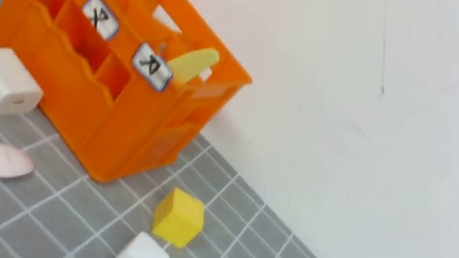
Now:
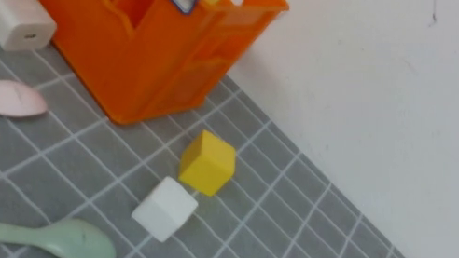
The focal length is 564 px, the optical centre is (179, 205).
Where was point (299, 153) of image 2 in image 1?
[264, 205]
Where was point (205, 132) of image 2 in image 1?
[177, 189]
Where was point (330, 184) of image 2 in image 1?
[292, 235]
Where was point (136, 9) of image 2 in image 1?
[115, 83]
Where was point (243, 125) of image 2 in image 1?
[213, 179]
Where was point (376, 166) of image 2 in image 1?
[333, 219]
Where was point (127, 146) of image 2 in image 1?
[105, 202]
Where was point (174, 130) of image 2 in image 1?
[149, 186]
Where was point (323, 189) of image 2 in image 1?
[285, 239]
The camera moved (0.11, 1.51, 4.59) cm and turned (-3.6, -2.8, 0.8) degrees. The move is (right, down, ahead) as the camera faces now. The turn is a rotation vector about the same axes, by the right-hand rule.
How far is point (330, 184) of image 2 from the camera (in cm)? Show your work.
In image 1: (292, 235)
Lens distortion: small
Corrected for the turn = (292, 235) rotated by (3.6, 2.8, -0.8) degrees = (321, 198)
Disparity in y = 198 − 184 = 14 px
Pixels from centre = 198 − 205 = -7 px
Depth = (focal length × move down − pixels from centre × move ahead) / disparity = (564 × 1.51 − (-7) × 4.59) / 14 = (851.64 − (-32.13)) / 14 = 883.77 / 14 = 63.1 cm
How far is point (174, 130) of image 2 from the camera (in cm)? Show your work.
In image 1: (149, 186)
Lens distortion: small
Corrected for the turn = (149, 186) rotated by (3.6, 2.8, -0.8) degrees = (176, 151)
Disparity in y = 151 − 130 = 21 px
Pixels from centre = 151 − 205 = -54 px
Depth = (focal length × move down − pixels from centre × move ahead) / disparity = (564 × 1.51 − (-54) × 4.59) / 21 = (851.64 − (-247.86)) / 21 = 1099.5 / 21 = 52.4 cm
